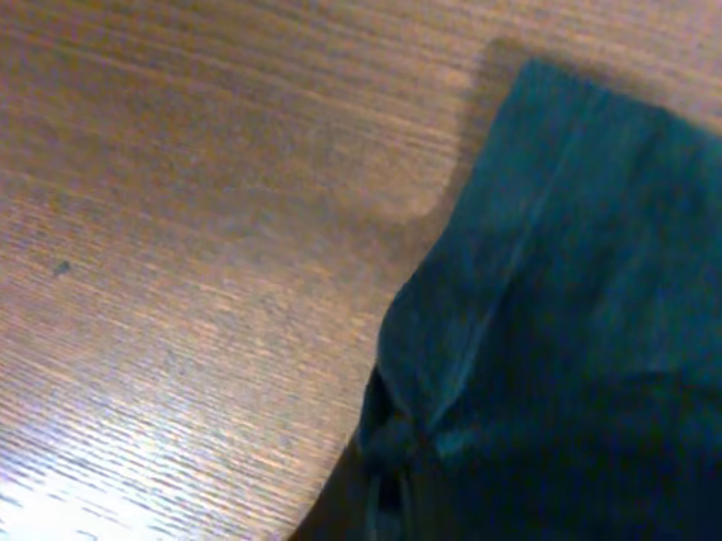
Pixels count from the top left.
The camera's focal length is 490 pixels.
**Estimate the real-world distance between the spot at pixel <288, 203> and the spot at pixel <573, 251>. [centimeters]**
Approximately 9.0cm.

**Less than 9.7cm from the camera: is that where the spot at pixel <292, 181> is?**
no

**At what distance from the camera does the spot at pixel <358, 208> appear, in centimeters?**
It's 15.3cm away.

